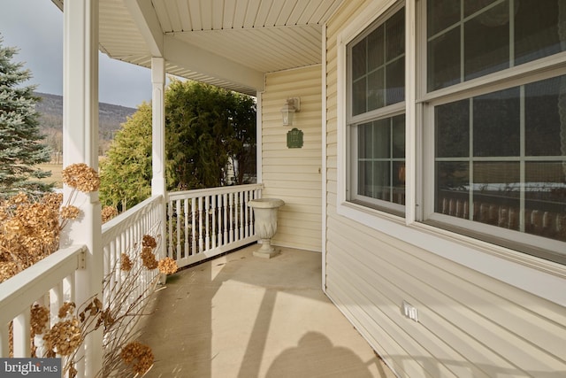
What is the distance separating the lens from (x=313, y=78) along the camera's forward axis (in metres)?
4.93

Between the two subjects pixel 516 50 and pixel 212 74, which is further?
pixel 212 74

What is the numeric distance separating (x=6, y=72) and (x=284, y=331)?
3.42 metres

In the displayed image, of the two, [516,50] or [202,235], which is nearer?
[516,50]

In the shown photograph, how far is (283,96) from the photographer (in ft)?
17.2

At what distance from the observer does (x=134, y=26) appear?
317cm

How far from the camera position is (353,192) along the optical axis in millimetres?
3008

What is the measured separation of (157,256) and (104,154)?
2241 millimetres

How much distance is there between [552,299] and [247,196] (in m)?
4.46

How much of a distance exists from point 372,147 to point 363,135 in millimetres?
208

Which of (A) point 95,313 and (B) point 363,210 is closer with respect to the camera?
(A) point 95,313

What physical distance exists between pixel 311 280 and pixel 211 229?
1941mm

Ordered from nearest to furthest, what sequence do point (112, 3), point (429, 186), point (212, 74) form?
point (429, 186), point (112, 3), point (212, 74)

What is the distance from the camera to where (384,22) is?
2.36 metres

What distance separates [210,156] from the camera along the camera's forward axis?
5078 mm

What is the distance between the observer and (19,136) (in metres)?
2.70

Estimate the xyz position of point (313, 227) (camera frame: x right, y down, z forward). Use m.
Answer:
(0.49, 0.61, 5.09)

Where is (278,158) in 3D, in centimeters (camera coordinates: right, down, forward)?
(-8, -52, 532)

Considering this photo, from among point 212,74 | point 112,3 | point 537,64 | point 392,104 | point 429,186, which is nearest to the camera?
point 537,64

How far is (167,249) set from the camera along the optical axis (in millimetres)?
4273

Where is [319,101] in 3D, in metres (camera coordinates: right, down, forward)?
(0.57, -1.36, 4.91)

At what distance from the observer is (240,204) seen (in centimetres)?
522

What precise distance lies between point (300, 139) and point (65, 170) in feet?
13.0
